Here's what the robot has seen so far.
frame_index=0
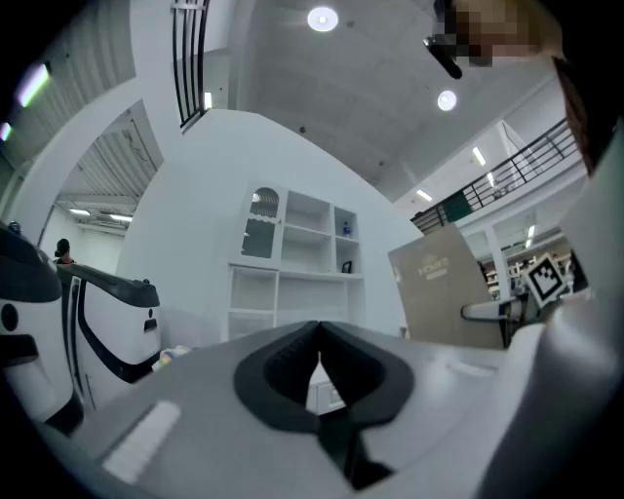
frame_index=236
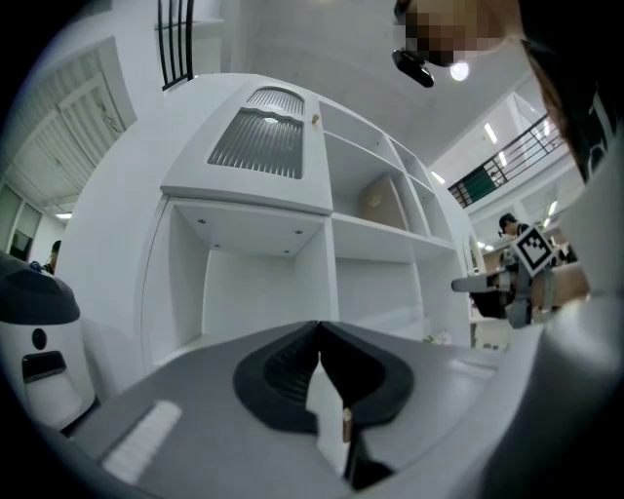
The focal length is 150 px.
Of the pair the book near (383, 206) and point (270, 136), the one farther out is the book near (383, 206).
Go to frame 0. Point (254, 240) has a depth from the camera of 0.90 meters.
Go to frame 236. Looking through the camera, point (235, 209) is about 0.22 meters away.
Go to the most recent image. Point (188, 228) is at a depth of 0.24 meters.
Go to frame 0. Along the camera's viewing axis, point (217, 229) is 1.13 meters out.
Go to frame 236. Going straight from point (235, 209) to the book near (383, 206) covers 0.51 meters.
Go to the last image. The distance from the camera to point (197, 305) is 0.30 meters.
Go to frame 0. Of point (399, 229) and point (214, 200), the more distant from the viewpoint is point (399, 229).
